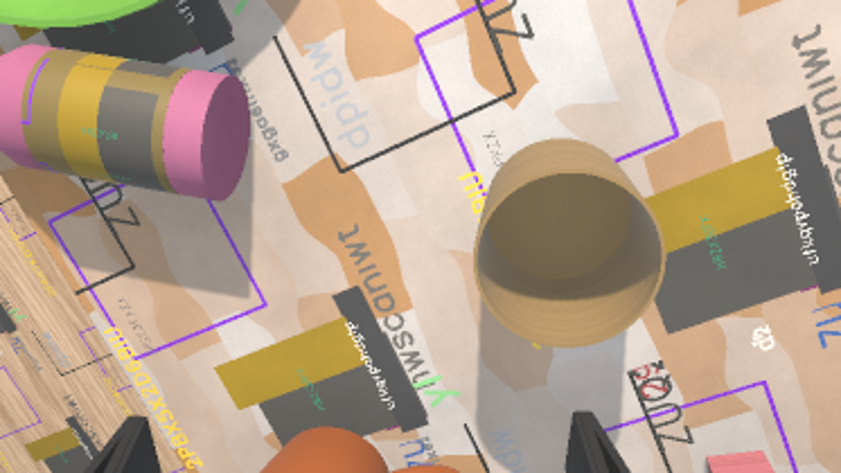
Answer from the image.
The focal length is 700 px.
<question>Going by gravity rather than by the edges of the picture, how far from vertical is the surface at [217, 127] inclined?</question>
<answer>~0 deg</answer>
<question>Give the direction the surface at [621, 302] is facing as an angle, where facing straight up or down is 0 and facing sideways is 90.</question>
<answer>~90 deg</answer>
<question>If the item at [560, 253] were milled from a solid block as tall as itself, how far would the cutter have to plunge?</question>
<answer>~6.7 cm</answer>
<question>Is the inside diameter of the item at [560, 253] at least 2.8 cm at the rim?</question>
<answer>Yes</answer>
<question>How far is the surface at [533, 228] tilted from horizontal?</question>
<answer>~0 deg</answer>
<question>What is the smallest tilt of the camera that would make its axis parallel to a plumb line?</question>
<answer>~18 deg</answer>
